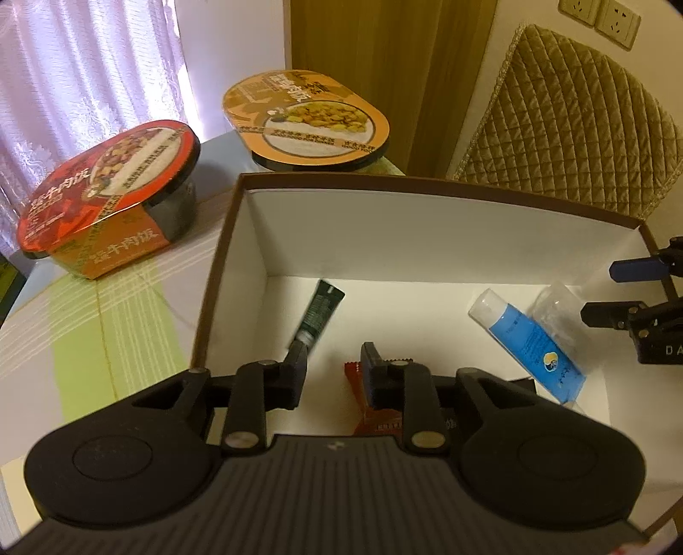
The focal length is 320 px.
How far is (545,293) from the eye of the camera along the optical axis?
275mm

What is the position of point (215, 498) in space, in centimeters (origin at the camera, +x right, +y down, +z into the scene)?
(-2.1, 3.9, 4.2)

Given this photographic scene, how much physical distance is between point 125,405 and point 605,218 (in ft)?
1.025

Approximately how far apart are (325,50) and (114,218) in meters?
0.361

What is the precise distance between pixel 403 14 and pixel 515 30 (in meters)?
0.310

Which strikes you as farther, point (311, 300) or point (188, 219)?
point (188, 219)

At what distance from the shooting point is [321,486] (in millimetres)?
48

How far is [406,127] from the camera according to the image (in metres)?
0.620

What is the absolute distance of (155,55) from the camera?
750mm

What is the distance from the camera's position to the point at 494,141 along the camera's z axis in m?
0.606

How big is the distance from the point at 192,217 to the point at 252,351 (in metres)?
0.164

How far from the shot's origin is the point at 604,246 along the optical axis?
21.6 cm

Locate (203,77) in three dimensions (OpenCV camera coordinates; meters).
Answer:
(-0.398, -0.583, 0.763)

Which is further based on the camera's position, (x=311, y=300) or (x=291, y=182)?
(x=311, y=300)

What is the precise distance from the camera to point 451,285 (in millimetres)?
277

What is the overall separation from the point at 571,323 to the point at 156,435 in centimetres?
34.6

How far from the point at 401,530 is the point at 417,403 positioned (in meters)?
0.041

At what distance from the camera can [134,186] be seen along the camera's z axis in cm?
21.3

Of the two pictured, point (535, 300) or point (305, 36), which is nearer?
point (535, 300)

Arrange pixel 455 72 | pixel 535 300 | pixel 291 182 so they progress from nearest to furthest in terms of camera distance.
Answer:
pixel 291 182 → pixel 535 300 → pixel 455 72

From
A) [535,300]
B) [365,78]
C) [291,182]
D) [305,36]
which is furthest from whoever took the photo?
[365,78]

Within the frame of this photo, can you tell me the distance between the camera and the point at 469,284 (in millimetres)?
278

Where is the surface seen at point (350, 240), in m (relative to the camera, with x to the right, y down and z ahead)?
(0.010, -0.023, 0.231)
